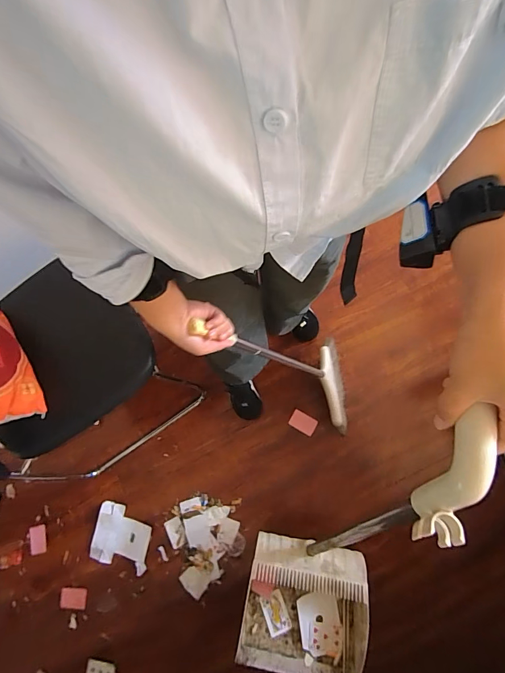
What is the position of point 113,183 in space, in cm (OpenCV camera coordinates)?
(-8.4, -9.2, 21.9)

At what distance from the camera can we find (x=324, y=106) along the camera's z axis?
192mm

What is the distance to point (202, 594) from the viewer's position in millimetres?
1074

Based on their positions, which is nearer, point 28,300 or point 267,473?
point 28,300

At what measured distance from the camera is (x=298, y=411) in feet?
3.846

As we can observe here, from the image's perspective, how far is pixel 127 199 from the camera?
0.757ft

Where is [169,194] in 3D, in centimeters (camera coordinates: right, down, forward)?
(-5.3, -9.1, 23.1)

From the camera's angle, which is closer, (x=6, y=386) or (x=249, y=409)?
(x=6, y=386)

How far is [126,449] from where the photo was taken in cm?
122.5

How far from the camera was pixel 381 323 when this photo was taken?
3.923ft

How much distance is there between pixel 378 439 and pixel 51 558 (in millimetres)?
1101

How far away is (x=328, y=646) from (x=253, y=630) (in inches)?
6.95

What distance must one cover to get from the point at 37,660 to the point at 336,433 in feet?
3.692

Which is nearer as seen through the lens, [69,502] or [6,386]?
[6,386]

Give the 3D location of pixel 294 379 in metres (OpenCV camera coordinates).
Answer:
(0.140, 0.144, 1.211)

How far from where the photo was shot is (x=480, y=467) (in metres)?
0.280

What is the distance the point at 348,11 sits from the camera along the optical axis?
0.168 metres

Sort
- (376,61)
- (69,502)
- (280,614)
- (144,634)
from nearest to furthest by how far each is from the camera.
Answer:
1. (376,61)
2. (280,614)
3. (144,634)
4. (69,502)

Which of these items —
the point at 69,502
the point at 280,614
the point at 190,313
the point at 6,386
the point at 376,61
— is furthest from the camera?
the point at 69,502

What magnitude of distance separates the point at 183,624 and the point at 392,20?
136.0cm

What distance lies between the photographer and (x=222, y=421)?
119.9 cm

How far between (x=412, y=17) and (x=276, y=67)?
65 mm

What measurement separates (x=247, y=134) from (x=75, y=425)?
0.809 meters
